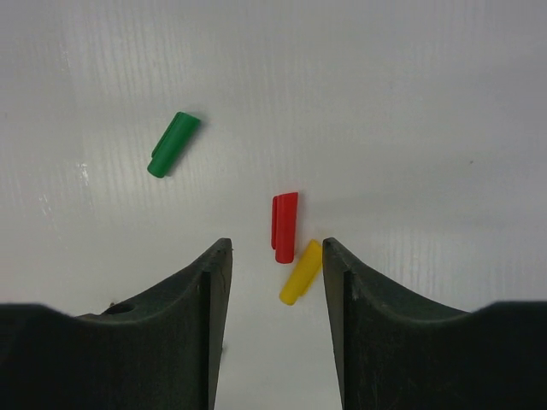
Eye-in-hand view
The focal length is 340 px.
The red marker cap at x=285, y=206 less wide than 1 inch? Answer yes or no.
yes
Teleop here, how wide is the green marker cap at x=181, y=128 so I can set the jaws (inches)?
0.5 inches
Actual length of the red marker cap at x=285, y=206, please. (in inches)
1.6 inches
